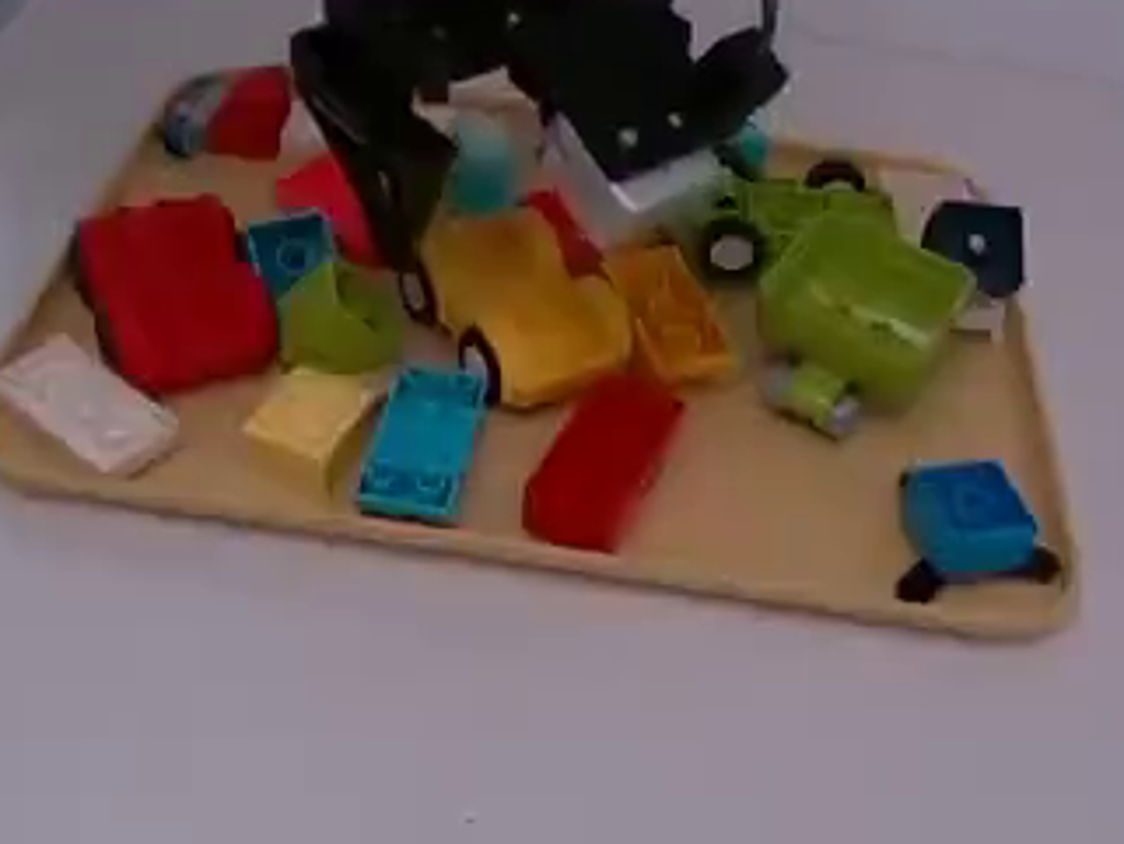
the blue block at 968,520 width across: 4.0 centimetres
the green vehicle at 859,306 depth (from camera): 50.6 centimetres
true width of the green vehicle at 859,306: 6.8 centimetres
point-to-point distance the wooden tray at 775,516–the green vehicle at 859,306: 8.8 centimetres
